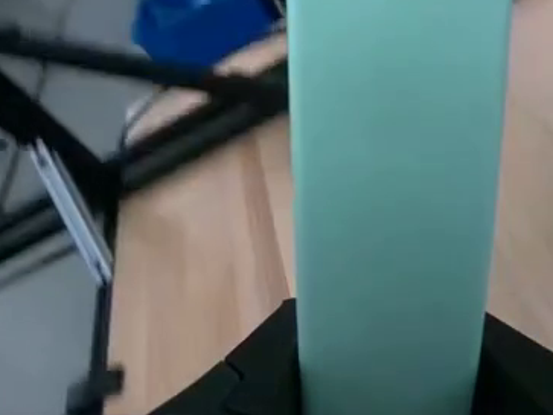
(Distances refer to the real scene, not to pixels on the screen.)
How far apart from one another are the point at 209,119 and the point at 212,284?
0.673 ft

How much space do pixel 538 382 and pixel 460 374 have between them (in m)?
0.013

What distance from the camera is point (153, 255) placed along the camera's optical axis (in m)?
0.500

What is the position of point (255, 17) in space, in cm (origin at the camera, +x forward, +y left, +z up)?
(193.6, 7.7, 72.5)

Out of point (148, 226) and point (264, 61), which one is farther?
point (264, 61)

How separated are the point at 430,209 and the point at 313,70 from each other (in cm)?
2.5

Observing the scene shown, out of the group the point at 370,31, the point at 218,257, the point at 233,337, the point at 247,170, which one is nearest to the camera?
the point at 370,31

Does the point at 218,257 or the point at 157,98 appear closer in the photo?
the point at 218,257

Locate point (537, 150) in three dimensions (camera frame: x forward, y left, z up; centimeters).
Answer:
(35.9, -19.9, 4.4)

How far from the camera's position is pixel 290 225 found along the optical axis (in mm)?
436

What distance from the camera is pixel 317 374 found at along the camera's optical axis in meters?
0.078

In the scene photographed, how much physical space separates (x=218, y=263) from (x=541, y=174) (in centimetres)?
27.8

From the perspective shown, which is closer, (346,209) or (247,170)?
(346,209)

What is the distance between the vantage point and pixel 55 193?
523 mm

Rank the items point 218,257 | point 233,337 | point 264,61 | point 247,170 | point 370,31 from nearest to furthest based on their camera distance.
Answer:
point 370,31
point 233,337
point 218,257
point 247,170
point 264,61

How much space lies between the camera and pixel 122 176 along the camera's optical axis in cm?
58.0

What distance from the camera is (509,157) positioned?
36.6 centimetres

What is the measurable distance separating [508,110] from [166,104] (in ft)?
1.336

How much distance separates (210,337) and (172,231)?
14.2 cm

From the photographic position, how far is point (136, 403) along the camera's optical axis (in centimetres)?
39.9

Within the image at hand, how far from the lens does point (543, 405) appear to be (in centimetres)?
5.8

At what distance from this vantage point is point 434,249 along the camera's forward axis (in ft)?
0.225

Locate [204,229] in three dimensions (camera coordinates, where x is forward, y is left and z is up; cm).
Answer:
(48.6, 6.8, -2.2)
